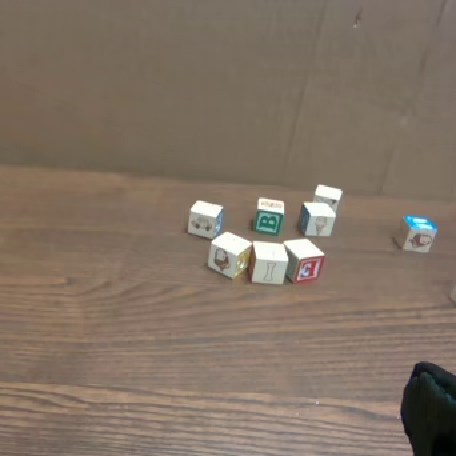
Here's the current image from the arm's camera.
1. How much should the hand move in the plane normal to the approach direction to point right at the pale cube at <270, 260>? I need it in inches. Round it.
3 in to the right, then 5 in down
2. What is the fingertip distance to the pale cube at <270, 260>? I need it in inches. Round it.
About 12 in
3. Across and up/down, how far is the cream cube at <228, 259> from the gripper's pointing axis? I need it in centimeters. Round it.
5 cm to the right, then 13 cm down
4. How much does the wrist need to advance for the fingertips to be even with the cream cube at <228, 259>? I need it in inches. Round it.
About 11 in
